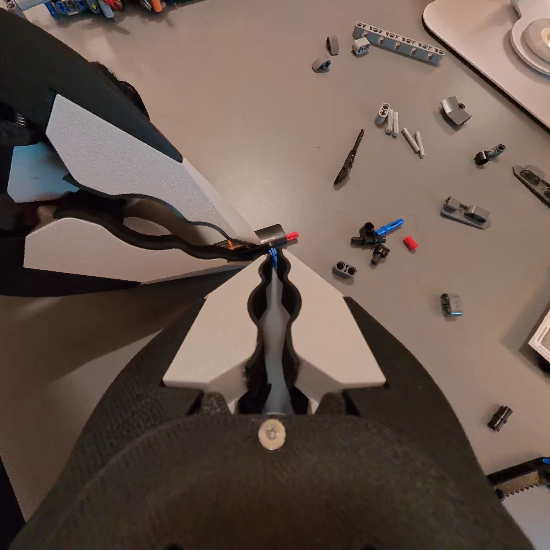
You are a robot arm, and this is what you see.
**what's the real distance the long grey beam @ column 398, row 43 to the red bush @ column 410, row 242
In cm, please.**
around 20.1 cm

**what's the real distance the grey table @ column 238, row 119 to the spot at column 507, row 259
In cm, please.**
around 23.3 cm

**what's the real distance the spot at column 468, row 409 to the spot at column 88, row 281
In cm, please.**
around 22.1 cm

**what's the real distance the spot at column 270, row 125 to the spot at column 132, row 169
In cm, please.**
around 13.6 cm

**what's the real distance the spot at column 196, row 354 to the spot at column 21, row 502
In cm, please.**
around 14.1 cm

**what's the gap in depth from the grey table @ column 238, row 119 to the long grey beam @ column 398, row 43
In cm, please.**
around 2.9 cm

